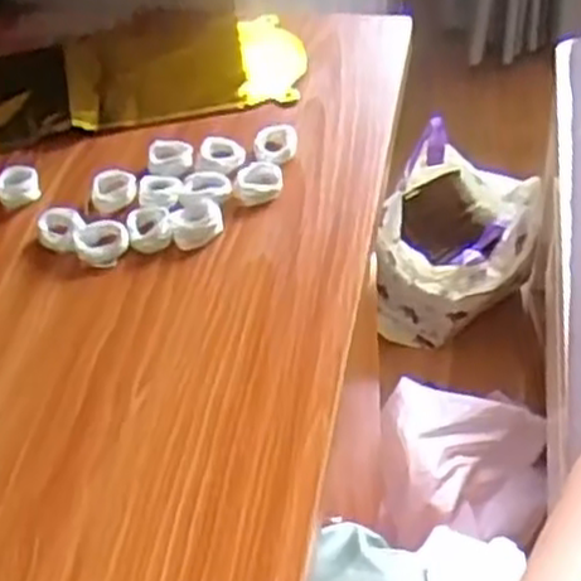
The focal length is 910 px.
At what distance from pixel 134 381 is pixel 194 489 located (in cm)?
7.5

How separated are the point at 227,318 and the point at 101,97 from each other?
0.766 ft

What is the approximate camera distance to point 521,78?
203.9 centimetres

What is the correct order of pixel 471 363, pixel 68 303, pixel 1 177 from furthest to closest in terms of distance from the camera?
pixel 471 363, pixel 1 177, pixel 68 303

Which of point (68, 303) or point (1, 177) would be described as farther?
point (1, 177)

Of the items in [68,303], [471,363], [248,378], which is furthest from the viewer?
[471,363]

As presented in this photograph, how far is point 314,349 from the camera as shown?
471mm

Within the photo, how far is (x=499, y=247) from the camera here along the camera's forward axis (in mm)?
1273

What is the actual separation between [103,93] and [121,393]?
0.282 meters

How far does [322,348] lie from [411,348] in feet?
3.239

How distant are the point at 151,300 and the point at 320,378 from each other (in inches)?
4.34

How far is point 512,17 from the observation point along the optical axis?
1875 millimetres

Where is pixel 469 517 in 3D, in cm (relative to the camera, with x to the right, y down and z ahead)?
(22.8, 29.0, 113.8)

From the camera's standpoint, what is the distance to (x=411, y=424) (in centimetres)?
117.6

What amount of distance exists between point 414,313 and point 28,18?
832 millimetres

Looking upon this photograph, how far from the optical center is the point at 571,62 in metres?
1.189

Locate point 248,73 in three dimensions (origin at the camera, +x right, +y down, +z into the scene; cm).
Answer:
(-3.3, -17.2, 73.7)

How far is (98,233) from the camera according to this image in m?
0.533

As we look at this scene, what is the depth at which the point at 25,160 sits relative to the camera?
1.914ft

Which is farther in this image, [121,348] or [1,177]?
[1,177]

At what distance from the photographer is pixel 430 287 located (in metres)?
1.386

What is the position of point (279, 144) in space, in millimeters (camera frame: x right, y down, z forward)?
(-7, -92, 584)
